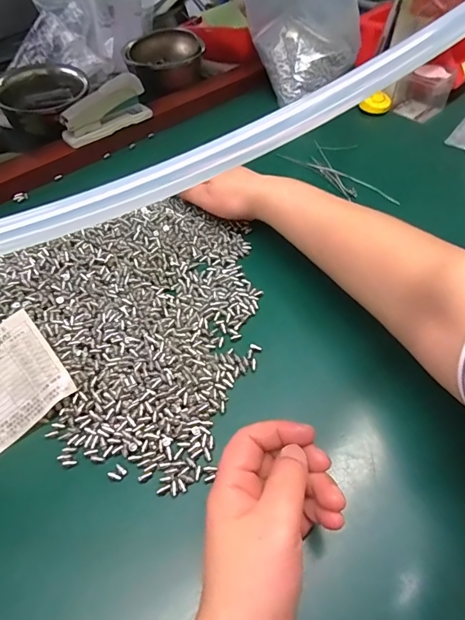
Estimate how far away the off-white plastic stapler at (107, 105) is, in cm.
54.0
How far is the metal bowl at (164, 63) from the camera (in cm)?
63.4
